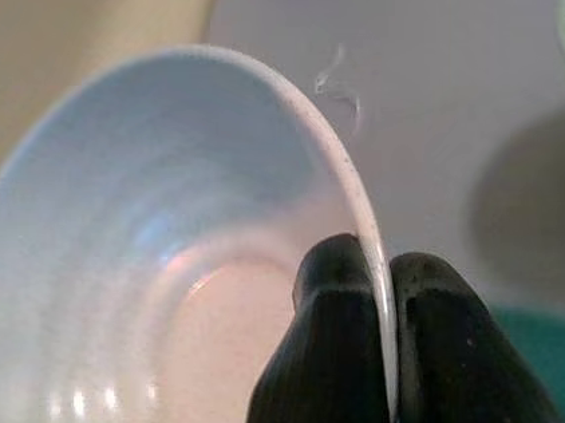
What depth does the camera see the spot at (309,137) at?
4 in

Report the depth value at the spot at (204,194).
6 in

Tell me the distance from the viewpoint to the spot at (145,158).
6 in

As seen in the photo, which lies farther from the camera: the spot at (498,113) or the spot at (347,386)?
the spot at (498,113)

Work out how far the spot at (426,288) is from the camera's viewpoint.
3 in

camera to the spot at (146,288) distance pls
7 in

